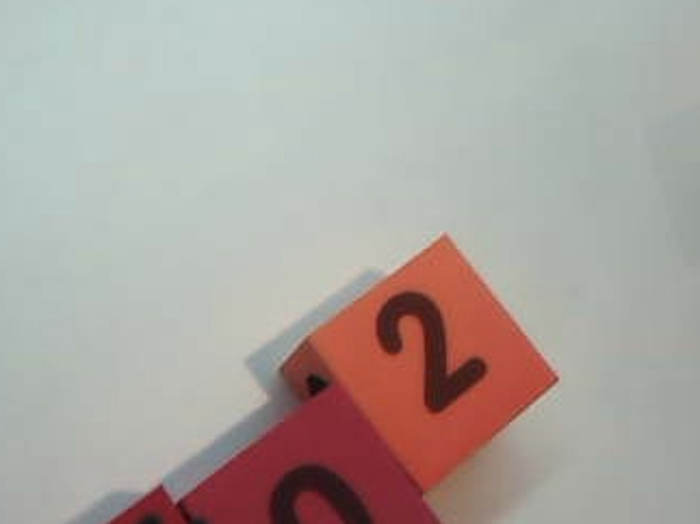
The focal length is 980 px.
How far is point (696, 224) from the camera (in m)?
0.345
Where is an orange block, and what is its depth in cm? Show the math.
Pixel: (425, 351)
Endpoints: (359, 298), (476, 446)
Apparent size = √((476 − 359)² + (446 − 298)²) = 189 px
True size ≈ 4.8 cm
Depth = focal length × true size / apparent size = 980 × 4.8 / 189 = 24.9 cm
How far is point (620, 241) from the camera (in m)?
0.339
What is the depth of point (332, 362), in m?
0.259
